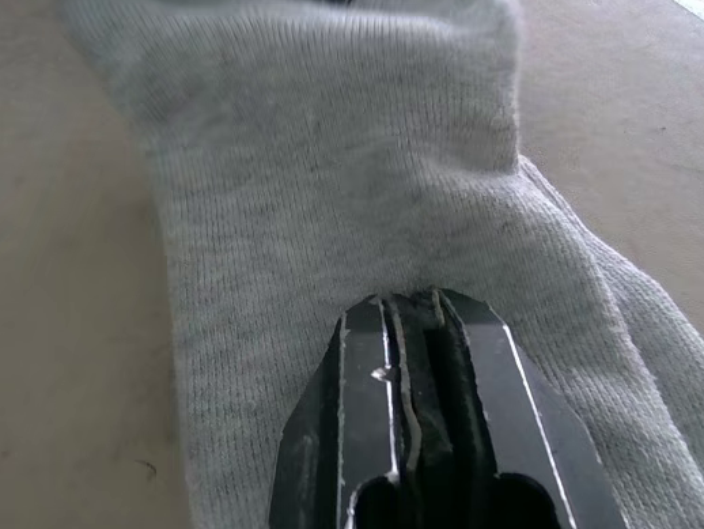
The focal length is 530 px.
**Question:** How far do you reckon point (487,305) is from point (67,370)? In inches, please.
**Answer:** Best guess: 3.0 inches.

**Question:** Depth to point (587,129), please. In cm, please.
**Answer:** Maybe 13.1 centimeters.

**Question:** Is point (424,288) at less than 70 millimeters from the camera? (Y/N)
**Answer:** N

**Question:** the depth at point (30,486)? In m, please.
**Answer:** 0.090 meters from the camera.

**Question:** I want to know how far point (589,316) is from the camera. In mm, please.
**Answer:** It's about 95 millimeters away.

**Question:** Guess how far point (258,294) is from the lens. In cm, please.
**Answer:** Roughly 10.2 centimeters from the viewpoint.

